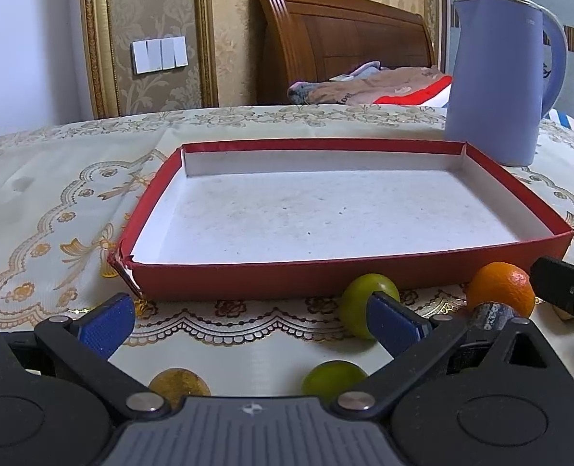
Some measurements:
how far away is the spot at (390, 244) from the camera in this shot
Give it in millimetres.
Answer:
approximately 259mm
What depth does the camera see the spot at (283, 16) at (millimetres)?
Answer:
approximately 1101mm
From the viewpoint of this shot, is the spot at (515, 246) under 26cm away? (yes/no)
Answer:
yes
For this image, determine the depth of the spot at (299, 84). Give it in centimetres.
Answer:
approximately 115.4cm
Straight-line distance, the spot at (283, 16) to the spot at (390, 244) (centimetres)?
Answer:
approximately 114.0cm
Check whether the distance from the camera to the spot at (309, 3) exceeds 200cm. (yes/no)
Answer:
no
